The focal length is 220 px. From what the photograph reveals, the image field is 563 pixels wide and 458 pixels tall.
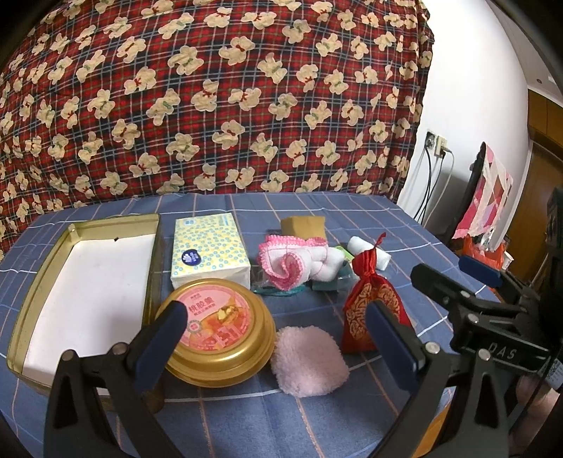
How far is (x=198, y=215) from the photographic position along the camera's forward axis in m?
0.429

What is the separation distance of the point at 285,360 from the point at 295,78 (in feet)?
1.796

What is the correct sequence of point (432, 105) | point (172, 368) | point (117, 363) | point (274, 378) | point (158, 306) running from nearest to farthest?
point (117, 363)
point (172, 368)
point (274, 378)
point (158, 306)
point (432, 105)

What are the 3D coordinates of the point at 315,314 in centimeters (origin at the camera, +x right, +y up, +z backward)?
(5.1, -9.2, -25.5)

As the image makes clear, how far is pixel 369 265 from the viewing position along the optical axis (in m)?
0.226

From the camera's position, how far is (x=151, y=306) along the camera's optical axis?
0.185m

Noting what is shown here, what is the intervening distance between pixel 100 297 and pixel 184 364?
17.1 cm

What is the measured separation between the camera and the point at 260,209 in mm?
480

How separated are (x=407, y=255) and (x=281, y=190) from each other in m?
0.373

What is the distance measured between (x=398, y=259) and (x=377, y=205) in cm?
28.4

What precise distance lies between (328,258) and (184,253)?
17.5cm

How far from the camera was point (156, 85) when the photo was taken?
1.014ft

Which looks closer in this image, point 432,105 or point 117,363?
point 117,363

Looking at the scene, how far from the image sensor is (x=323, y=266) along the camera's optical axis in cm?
26.3

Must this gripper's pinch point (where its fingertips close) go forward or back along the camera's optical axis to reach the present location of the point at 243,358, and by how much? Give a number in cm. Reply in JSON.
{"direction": "forward", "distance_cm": 2.3}

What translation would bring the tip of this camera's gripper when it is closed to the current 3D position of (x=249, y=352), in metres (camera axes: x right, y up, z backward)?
(-0.021, -0.056, -0.027)

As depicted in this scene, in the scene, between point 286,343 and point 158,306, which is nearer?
point 286,343

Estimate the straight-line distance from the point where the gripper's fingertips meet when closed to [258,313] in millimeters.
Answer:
68

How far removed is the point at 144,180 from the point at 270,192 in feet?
1.089

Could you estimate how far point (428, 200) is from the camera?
30.09 inches

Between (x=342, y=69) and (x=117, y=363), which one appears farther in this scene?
(x=342, y=69)

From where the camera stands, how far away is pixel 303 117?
19.09 inches

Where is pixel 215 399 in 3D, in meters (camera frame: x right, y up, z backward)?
(-0.054, -0.144, -0.152)

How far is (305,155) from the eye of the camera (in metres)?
0.549

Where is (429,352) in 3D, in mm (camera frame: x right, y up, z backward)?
(60, -43, -59)

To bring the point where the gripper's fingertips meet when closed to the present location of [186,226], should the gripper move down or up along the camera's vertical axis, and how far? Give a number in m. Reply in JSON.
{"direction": "up", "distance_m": 0.055}

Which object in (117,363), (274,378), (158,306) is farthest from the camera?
(158,306)
